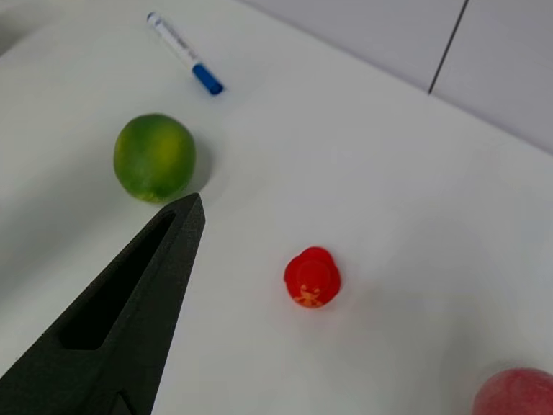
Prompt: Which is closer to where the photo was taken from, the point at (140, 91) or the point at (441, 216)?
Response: Of the point at (140, 91) and the point at (441, 216), the lower depth value goes to the point at (441, 216).

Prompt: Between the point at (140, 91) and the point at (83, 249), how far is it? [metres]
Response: The distance of the point at (83, 249) from the point at (140, 91) is about 0.206 metres.

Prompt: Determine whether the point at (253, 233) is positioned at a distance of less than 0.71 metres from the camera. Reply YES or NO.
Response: YES

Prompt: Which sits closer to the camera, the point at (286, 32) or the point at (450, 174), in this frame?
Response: Of the two, the point at (286, 32) and the point at (450, 174), the one nearest the camera is the point at (450, 174).

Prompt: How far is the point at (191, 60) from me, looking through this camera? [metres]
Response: The point at (191, 60) lies at roughly 0.555 metres from the camera.

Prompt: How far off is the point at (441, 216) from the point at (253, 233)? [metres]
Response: The vector from the point at (253, 233) to the point at (441, 216) has a length of 0.184 metres.

